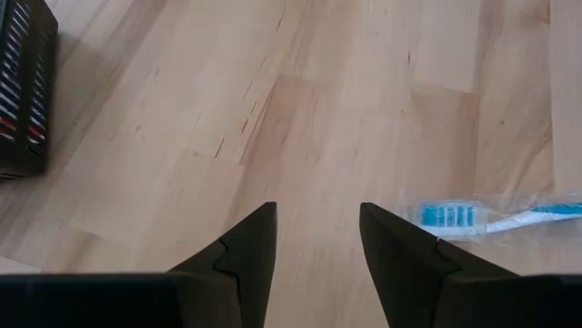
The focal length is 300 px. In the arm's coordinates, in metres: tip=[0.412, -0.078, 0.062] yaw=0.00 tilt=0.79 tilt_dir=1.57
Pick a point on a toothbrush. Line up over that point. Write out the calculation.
Toothbrush: pixel (453, 219)
Going straight down, the gripper lands at: (311, 248)
Gap right in the image ≈ 0.076 m
Gap up in the image ≈ 0.013 m
Image right, in the arm's axes = (cos(yaw), sin(yaw)) = (cos(0.00), sin(0.00)) = (1.000, 0.000)
Image up, in the arm's axes = (-sin(yaw), cos(yaw)) = (0.000, 1.000)
Move = gap right × image right + gap up × image up = 0.076 × (1.000, 0.000) + 0.013 × (0.000, 1.000) = (0.076, 0.013) m
Target = tip + move = (0.412, -0.078) + (0.076, 0.013) = (0.488, -0.065) m
Length of the move = √(0.076² + 0.013²) = 0.077 m
Lined up before the move (within 0.02 m)? 0.077 ≥ 0.02, so no
